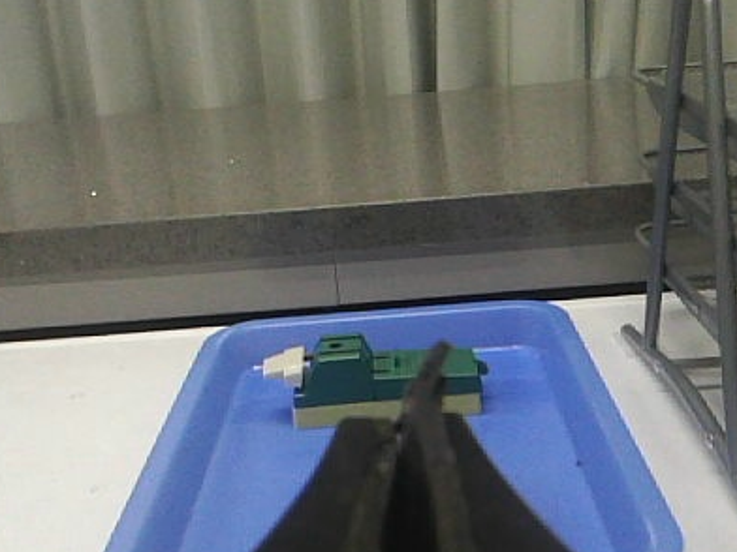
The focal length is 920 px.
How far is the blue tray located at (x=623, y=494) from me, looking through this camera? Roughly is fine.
Approx. 445 mm.

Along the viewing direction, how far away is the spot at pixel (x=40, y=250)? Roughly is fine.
Approx. 752 mm.

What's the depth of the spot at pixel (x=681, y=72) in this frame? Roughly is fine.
Approx. 517 mm.

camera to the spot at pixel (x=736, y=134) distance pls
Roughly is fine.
Approx. 444 mm.

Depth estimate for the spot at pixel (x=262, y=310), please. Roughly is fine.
Approx. 777 mm.

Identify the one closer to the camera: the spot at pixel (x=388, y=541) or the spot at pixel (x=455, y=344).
The spot at pixel (x=388, y=541).

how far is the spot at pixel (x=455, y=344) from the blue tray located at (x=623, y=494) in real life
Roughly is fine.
Approx. 244 mm.

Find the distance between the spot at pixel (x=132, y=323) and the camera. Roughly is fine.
Approx. 782 mm.

